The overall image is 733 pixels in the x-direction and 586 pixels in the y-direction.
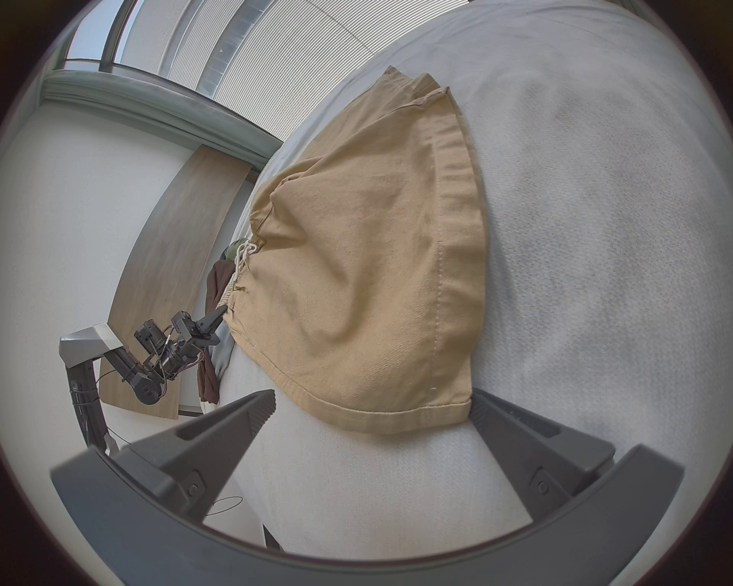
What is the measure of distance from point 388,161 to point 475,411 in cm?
17.6

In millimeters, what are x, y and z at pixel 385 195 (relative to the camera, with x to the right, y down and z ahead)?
(15, -73, 139)

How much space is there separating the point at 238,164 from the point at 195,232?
1.820ft

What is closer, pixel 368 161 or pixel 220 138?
pixel 368 161

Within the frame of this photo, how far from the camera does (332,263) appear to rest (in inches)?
5.93

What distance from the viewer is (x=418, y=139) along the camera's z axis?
127mm

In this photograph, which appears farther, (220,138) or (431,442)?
(220,138)

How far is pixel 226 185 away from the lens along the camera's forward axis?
94.0 centimetres

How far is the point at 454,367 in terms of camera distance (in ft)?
0.26

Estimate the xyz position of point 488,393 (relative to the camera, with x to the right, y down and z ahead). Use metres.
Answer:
(0.049, 0.040, 0.066)

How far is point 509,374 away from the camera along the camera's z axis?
0.213ft

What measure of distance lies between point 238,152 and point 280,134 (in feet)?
0.95

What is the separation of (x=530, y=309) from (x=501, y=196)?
58mm

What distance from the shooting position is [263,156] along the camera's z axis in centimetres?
101.7

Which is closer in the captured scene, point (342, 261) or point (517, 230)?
point (517, 230)

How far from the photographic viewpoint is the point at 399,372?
0.08 m

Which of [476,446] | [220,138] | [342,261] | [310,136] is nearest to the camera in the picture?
[476,446]

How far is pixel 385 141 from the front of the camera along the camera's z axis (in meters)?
0.15

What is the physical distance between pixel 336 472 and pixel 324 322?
111 millimetres

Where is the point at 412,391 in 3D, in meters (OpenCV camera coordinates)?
(0.020, 0.043, 0.080)

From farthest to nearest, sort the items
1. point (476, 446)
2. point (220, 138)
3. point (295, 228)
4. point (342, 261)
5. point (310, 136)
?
point (220, 138) > point (310, 136) > point (295, 228) > point (342, 261) > point (476, 446)

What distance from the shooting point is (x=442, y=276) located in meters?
0.08

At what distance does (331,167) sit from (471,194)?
134 mm
